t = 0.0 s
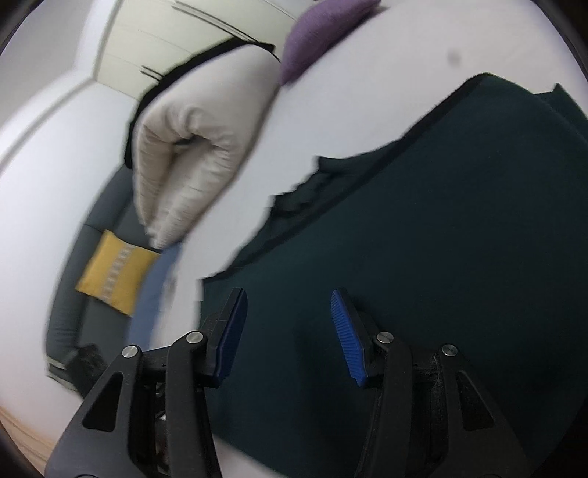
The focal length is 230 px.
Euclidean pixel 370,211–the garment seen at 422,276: 6.7 cm
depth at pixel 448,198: 11.3 cm
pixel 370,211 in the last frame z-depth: 16.3 cm
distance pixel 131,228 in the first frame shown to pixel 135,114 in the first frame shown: 90.7 cm
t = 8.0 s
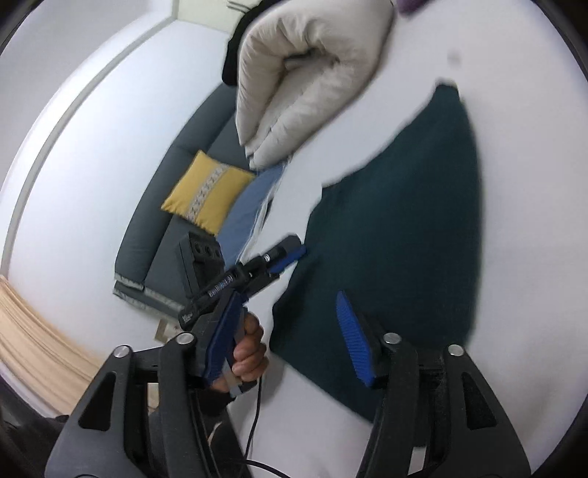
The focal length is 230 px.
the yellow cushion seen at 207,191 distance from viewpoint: 117.7 cm
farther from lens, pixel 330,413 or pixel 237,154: Pixel 237,154
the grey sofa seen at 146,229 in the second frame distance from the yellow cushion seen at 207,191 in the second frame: 55.4 cm
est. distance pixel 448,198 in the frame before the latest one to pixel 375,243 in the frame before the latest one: 5.9 cm
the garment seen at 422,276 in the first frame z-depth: 11.1 cm
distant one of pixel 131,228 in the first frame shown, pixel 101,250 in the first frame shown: Pixel 131,228 in the first frame shown
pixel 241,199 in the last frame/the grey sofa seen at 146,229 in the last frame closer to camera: Pixel 241,199 in the last frame
